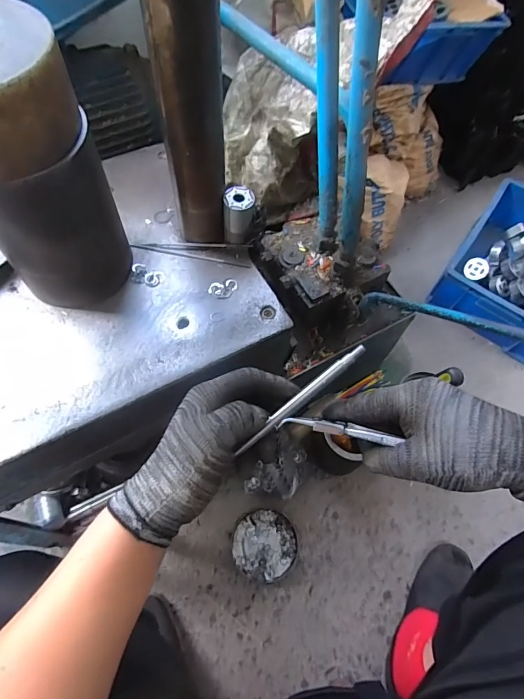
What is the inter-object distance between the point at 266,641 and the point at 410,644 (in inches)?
9.39

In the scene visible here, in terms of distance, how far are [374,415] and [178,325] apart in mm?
260

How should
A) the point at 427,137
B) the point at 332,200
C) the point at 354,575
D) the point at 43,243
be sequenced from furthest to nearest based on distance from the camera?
the point at 427,137 > the point at 354,575 > the point at 332,200 > the point at 43,243

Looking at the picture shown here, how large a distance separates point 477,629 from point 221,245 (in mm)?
522

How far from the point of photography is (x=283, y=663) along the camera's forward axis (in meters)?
0.700

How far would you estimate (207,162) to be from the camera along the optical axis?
447 millimetres

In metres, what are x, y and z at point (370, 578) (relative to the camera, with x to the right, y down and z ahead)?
(0.201, 0.425, 0.765)

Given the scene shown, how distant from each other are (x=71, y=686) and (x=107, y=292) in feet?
1.221

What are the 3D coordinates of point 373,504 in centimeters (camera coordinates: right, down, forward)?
(22.4, 31.3, 83.1)

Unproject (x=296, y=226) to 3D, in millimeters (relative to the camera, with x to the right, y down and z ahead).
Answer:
(59, -208, 698)

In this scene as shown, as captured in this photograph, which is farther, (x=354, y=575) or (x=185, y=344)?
(x=354, y=575)

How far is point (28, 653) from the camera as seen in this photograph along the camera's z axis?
26.6 cm

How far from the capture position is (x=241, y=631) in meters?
0.718

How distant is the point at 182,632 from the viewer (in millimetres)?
706

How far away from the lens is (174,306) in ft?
1.657

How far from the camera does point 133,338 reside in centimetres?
48.1

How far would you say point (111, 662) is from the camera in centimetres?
29.5

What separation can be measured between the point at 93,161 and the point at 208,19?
0.524 ft

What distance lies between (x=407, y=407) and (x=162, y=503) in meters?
0.198

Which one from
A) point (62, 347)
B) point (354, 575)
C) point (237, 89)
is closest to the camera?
point (62, 347)

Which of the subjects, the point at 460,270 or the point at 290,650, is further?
the point at 460,270

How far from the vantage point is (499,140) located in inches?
46.91

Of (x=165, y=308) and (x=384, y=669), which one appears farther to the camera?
(x=384, y=669)
